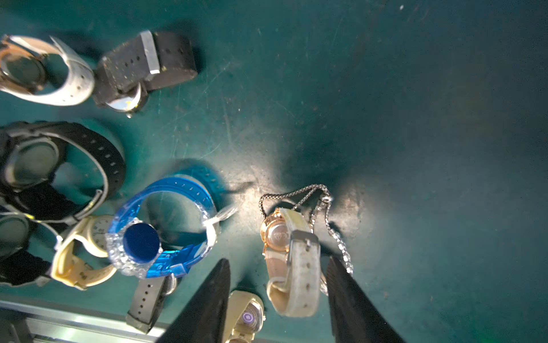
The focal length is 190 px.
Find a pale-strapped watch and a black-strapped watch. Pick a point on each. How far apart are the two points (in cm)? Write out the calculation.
Pale-strapped watch: at (73, 272), depth ≈ 16.6 cm
Black-strapped watch: at (52, 207), depth ≈ 15.4 cm
Gap across the image ≈ 5.4 cm
Depth gap = 16.6 - 15.4 = 1.2 cm
Distance = √(gap across the image² + depth gap²) = √(5.4² + 1.2²) = 5.5 cm
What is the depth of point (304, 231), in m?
0.10
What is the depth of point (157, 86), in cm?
13.7
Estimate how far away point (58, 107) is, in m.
0.16
